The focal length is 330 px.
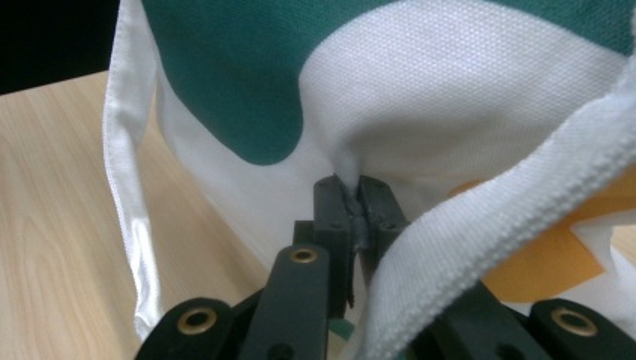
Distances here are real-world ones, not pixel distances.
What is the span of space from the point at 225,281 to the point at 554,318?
0.25m

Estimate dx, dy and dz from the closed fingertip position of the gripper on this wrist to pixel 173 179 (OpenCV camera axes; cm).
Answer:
(-16.2, -0.7, 23.4)

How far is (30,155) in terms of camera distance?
349 millimetres

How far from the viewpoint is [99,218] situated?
0.30 metres

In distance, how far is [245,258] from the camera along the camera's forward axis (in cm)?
28.9

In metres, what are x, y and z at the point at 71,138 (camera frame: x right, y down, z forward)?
(-0.284, -0.047, 0.373)

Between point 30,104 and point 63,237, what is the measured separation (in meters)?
0.23

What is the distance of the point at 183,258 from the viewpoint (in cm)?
28.3

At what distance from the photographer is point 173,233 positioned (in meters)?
0.30

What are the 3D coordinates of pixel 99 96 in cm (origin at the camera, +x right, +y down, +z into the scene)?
(-29.0, -11.1, 43.2)

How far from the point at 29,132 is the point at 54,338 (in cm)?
26.2

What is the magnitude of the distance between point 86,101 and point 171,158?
0.552ft

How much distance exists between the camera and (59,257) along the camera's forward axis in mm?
274

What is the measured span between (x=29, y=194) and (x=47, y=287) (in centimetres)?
11.4

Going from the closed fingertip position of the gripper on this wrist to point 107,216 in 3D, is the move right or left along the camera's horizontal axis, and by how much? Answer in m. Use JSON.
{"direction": "left", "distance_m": 0.207}

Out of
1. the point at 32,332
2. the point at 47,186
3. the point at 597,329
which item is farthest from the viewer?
the point at 47,186

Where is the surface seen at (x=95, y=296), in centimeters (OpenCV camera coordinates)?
(-17.4, 9.2, 25.4)

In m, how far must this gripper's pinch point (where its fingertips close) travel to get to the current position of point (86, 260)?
0.27

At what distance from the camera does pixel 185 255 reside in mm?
286

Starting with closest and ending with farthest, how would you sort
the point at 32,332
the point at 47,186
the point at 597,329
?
1. the point at 597,329
2. the point at 32,332
3. the point at 47,186

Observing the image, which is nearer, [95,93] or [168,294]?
[168,294]

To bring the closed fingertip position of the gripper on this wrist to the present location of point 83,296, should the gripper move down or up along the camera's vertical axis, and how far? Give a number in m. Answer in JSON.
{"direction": "down", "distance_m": 0.085}

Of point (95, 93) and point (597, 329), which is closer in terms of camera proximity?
point (597, 329)

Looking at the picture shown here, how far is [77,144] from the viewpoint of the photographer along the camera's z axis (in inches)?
14.41

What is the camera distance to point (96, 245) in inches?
11.20

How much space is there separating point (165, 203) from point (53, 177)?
0.12 meters
